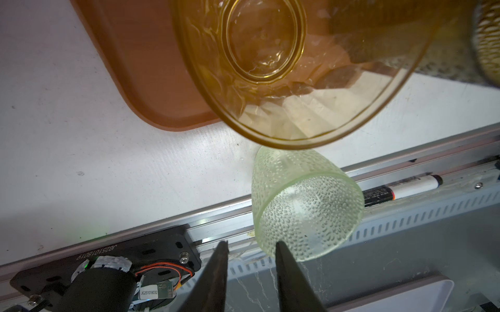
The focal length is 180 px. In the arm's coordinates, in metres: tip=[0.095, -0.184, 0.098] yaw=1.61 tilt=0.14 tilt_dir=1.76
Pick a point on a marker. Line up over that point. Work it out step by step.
Marker: at (382, 194)
Where the gripper would land: (236, 165)
Error right in the image ≈ 0.173 m
Error up in the image ≈ -0.046 m
Image right, in the arm's axes = (cos(yaw), sin(yaw)) = (cos(1.61), sin(1.61)) = (-0.039, 0.999)
Image up, in the arm's axes = (-sin(yaw), cos(yaw)) = (-0.999, -0.039)
Move = error right × image right + error up × image up = 0.173 × (-0.039, 0.999) + (-0.046) × (-0.999, -0.039) = (0.039, 0.175) m
Goal = tip + move = (0.095, -0.184) + (0.039, 0.175) = (0.134, -0.009) m
Length of the move = √(0.039² + 0.175²) = 0.179 m
Lined up before moving (within 0.02 m)? 0.179 ≥ 0.02, so no
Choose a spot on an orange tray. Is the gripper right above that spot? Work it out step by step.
Orange tray: at (129, 28)
Where the gripper would land: (236, 165)
Error right in the image ≈ -0.069 m
Error up in the image ≈ 0.106 m
Image right, in the arm's axes = (cos(yaw), sin(yaw)) = (cos(1.61), sin(1.61)) = (-0.039, 0.999)
Image up, in the arm's axes = (-sin(yaw), cos(yaw)) = (-0.999, -0.039)
Move = error right × image right + error up × image up = -0.069 × (-0.039, 0.999) + 0.106 × (-0.999, -0.039) = (-0.103, -0.073) m
Goal = tip + move = (0.095, -0.184) + (-0.103, -0.073) = (-0.008, -0.257) m
Length of the move = √((-0.103)² + (-0.073)²) = 0.126 m
Lined up (within 0.02 m)? 0.126 ≥ 0.02, so no
